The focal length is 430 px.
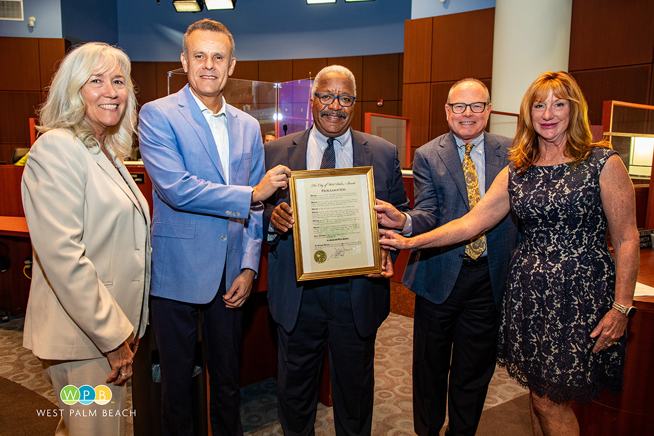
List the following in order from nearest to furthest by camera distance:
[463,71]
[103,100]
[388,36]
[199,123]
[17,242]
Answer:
[103,100]
[199,123]
[17,242]
[463,71]
[388,36]

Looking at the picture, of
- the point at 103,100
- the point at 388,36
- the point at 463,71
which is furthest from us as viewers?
the point at 388,36

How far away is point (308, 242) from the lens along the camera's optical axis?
1752 millimetres

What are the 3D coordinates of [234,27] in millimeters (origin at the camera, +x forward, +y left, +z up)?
(11203, 2410, 4941)

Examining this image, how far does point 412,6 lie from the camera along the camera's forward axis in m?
8.57

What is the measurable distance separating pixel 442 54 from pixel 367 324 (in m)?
7.60

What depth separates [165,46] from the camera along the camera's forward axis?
11383 millimetres

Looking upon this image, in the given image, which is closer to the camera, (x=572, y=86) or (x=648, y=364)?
(x=572, y=86)

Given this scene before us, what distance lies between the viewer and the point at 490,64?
7758mm

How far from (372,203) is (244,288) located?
2.13 ft

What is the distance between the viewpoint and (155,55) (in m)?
11.4

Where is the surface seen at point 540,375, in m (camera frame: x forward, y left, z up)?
(1.72, -0.85, -0.63)

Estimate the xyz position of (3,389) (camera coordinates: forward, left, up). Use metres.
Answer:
(3.02, 2.26, -1.20)

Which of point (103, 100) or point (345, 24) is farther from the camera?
point (345, 24)

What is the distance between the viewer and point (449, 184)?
7.10 ft

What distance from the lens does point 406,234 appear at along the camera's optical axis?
2.01m

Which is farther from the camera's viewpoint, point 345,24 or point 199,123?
point 345,24

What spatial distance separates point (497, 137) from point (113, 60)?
6.01 feet

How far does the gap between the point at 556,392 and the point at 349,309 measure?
34.3 inches

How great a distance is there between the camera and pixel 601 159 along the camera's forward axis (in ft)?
5.38

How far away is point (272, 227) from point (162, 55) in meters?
11.2

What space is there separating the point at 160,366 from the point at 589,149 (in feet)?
6.44

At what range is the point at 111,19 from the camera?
11133 millimetres
